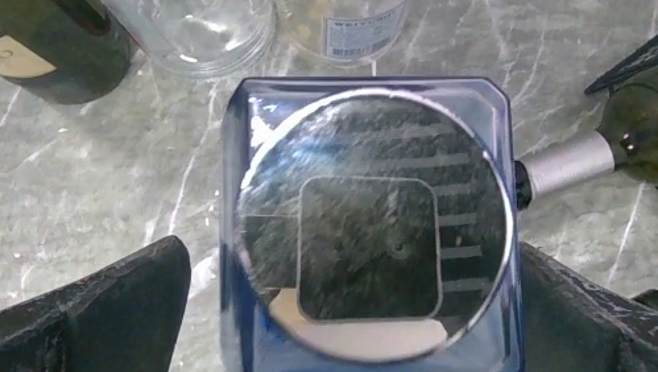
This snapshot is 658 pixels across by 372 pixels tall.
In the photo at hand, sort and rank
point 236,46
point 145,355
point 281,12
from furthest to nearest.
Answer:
1. point 281,12
2. point 236,46
3. point 145,355

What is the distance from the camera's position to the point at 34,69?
31.0 cm

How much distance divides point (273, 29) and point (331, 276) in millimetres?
312

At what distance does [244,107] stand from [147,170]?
29.2 centimetres

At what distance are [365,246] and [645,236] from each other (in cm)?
34.9

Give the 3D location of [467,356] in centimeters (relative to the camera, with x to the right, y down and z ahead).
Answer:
(2.5, 3.1, 10.0)

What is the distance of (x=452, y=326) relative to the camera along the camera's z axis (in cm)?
9.6

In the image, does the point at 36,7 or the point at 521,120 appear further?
the point at 521,120

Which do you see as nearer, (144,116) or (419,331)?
(419,331)

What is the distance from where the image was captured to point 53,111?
384 millimetres

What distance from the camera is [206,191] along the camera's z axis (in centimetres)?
37.8

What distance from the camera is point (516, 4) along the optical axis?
394mm

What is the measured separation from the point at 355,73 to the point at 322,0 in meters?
0.10

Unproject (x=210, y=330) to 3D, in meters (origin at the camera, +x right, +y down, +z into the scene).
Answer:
(-0.075, 0.092, 0.368)

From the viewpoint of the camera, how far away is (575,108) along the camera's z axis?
38.6cm

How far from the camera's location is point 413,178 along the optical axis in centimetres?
10.2

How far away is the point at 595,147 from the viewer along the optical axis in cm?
32.0

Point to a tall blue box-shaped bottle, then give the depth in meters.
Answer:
(371, 231), 0.099 meters
